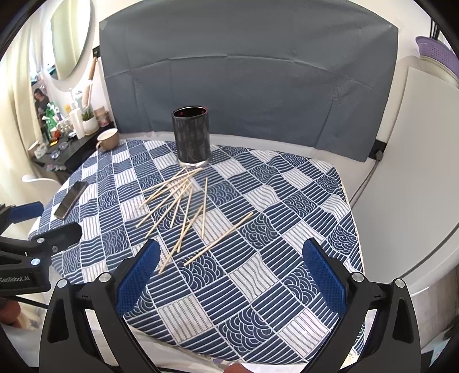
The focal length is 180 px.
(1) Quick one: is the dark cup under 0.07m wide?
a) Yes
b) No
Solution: b
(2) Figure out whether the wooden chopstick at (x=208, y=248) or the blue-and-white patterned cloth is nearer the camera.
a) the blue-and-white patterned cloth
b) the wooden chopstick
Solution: a
